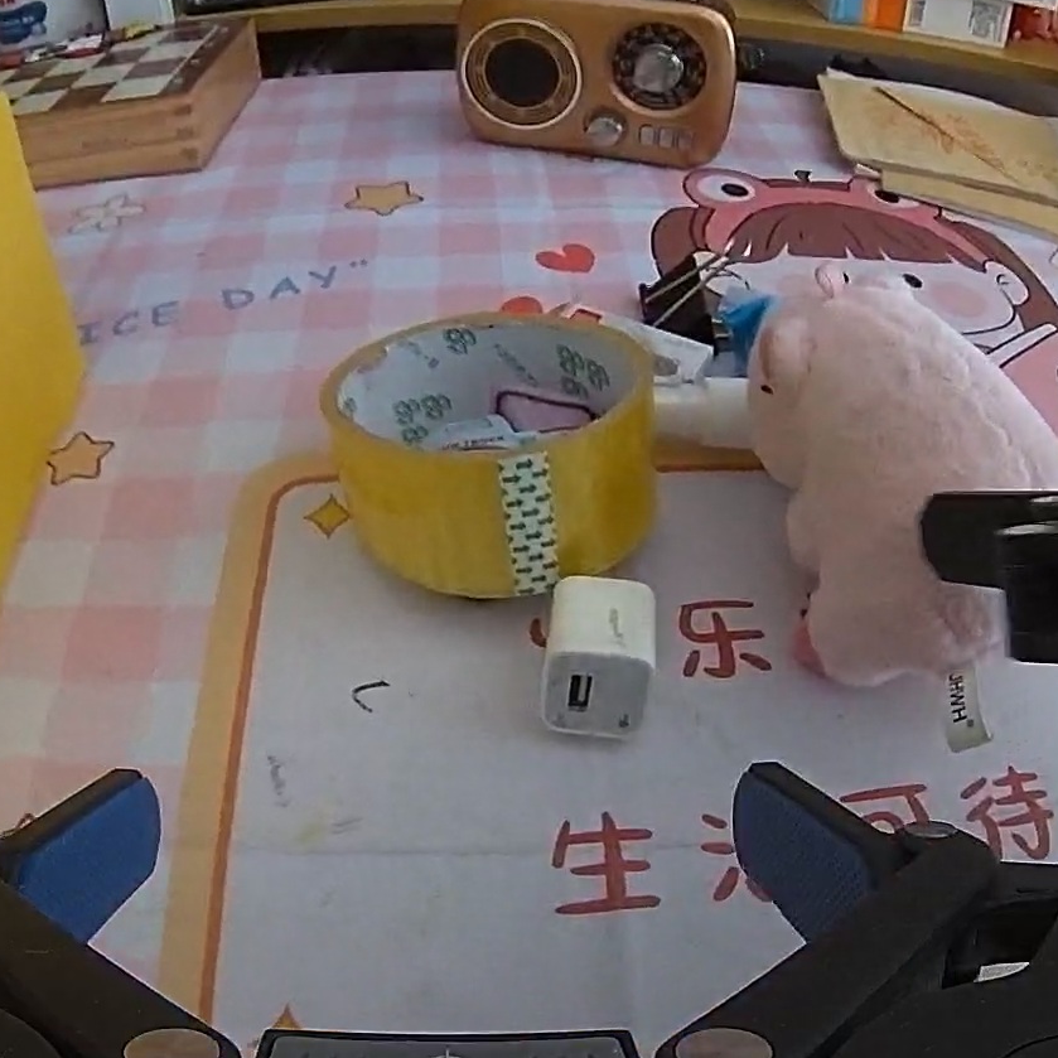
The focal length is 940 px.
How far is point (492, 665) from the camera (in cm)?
24.5
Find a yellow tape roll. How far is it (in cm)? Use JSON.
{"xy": [494, 455], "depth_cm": 21.6}
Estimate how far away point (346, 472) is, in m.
0.25
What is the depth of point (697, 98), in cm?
40.2
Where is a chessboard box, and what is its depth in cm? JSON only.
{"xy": [122, 96], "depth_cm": 42.3}
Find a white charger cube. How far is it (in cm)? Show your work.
Pixel: (595, 676)
Opposite edges: (593, 737), (606, 577)
Apparent span = √((606 - 593)² + (737 - 577)²) = 161 px
Actual span ≈ 3.9 cm
Depth = focal length × actual span / apparent span = 940 × 3.9 / 161 = 22.8 cm
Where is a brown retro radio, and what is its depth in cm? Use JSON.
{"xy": [595, 71], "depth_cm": 40.6}
